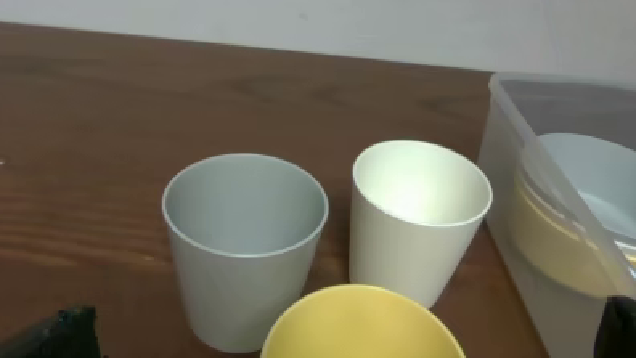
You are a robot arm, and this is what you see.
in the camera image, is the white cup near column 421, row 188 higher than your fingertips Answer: Yes.
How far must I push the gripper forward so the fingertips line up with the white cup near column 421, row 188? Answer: The white cup near column 421, row 188 is 206 millimeters ahead.
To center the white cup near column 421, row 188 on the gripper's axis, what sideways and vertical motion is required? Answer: It's 51 millimeters right and 94 millimeters down.
